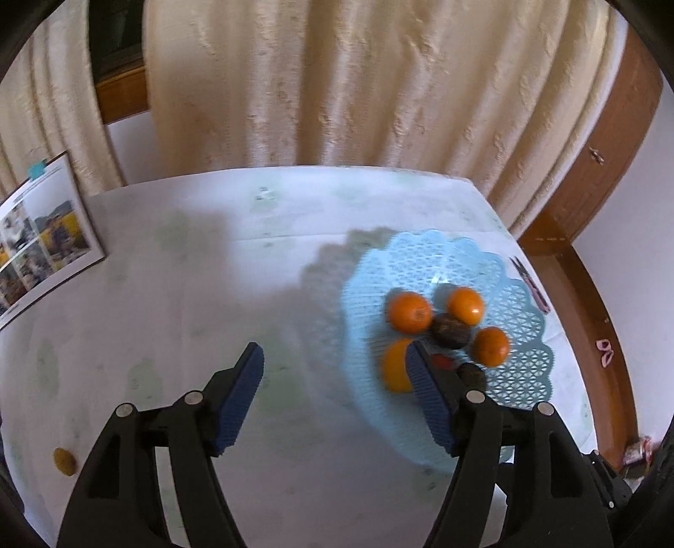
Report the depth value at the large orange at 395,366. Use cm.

around 18.2 cm

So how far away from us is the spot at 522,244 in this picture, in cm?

around 133.1 cm

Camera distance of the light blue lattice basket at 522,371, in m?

around 0.194 m

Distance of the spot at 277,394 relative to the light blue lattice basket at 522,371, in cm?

around 23.1 cm

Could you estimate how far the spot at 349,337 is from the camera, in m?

around 0.178 m

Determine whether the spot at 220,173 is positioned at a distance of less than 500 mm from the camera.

yes

